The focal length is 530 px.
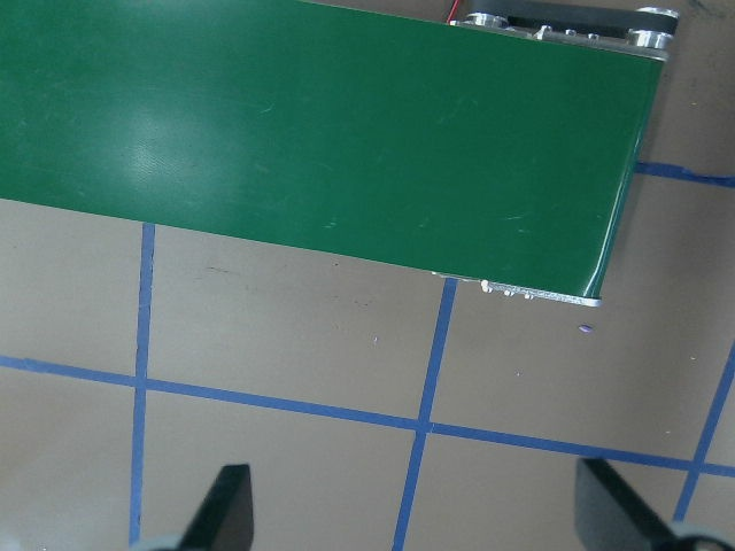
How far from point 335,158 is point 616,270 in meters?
0.244

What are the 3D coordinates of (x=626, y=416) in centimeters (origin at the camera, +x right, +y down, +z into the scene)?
(21.7, 12.1, 45.3)

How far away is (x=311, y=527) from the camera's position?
493 millimetres

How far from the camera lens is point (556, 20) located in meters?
0.328

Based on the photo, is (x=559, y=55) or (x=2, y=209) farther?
(x=2, y=209)

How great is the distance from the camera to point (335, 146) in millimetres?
333

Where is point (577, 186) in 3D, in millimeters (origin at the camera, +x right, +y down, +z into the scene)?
(129, -55, 333)

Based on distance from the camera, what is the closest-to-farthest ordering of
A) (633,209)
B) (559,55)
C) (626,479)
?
1. (559,55)
2. (633,209)
3. (626,479)

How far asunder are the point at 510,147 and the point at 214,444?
0.355 m

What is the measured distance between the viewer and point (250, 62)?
32.4 cm

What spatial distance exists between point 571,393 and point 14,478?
512 millimetres

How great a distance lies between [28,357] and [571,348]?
465 millimetres

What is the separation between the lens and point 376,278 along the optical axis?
1.413 ft

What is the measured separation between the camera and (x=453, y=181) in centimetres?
33.5

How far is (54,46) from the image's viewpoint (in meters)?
0.325

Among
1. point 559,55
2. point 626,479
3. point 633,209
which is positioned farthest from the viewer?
point 626,479

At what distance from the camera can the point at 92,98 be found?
332mm

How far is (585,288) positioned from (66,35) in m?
0.363

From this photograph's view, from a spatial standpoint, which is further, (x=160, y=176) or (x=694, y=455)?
(x=694, y=455)

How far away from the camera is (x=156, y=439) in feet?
1.561

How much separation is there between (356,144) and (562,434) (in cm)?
30.8

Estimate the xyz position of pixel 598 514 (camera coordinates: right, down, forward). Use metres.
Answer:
(0.056, 0.059, 0.130)

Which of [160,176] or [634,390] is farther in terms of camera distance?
[634,390]
